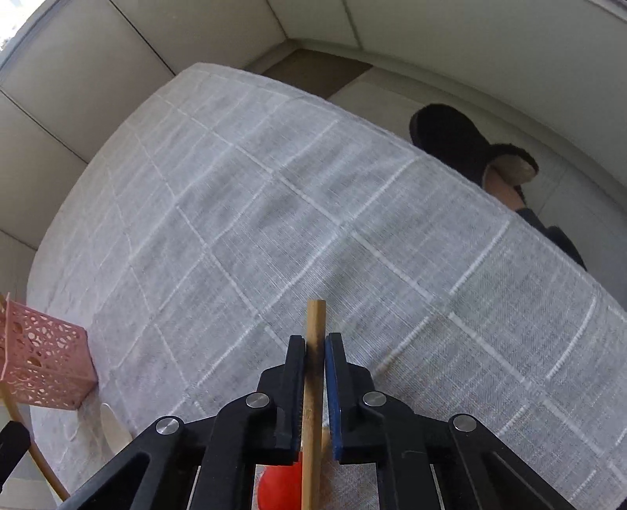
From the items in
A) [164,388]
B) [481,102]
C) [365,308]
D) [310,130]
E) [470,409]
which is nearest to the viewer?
[470,409]

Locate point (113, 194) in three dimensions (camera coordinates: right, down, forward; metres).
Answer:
(-0.263, -0.090, 0.309)

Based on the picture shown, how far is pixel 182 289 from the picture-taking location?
0.194 meters

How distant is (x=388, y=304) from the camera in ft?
0.468

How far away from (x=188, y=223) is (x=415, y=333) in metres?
0.183

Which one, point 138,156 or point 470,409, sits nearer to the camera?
point 470,409

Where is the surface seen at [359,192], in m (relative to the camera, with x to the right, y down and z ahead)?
(0.026, -0.043, 0.171)

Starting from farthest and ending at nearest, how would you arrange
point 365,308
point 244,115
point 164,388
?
point 244,115
point 164,388
point 365,308

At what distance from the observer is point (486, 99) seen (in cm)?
47.4

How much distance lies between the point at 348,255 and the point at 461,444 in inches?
4.69

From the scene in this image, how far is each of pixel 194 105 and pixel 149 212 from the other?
0.163 meters

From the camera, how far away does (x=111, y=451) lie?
16.5 cm

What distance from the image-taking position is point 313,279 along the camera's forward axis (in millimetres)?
161

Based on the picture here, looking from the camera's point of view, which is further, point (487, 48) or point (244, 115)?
point (487, 48)

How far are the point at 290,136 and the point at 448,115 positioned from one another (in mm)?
311

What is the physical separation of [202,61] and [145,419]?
3.123ft

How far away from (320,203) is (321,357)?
0.107 m

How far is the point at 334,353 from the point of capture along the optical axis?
8.6 cm

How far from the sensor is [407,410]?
0.061 metres

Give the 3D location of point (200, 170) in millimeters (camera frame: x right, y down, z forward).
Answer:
(-104, -85, 242)

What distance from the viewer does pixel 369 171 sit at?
0.173 metres

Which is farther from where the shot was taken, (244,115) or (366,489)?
(244,115)

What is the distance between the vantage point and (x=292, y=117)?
21.9 centimetres
